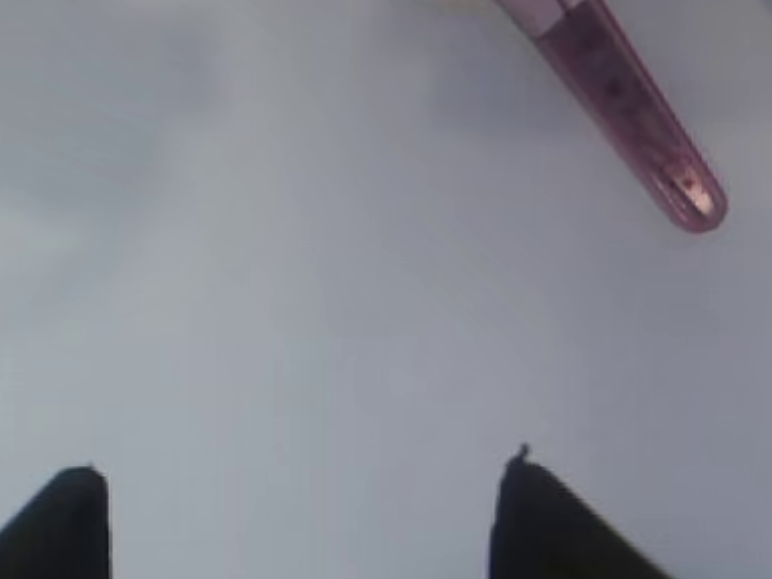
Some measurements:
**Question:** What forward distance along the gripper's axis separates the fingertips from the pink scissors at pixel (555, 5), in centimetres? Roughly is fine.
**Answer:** 15 cm from the fingertips.

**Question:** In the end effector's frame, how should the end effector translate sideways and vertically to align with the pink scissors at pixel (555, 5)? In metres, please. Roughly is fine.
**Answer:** You'd move 0.06 m right and 0.05 m up.

